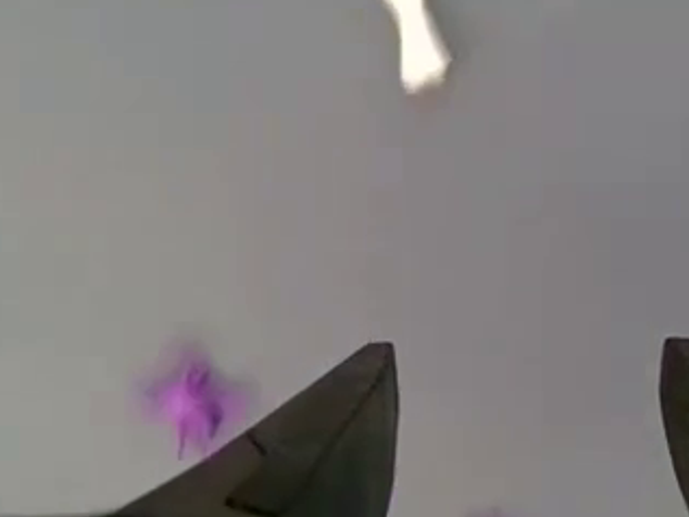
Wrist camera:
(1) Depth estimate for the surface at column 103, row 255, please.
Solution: 0.190 m
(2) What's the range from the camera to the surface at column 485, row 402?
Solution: 0.159 m
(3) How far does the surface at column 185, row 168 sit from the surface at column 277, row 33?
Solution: 0.039 m
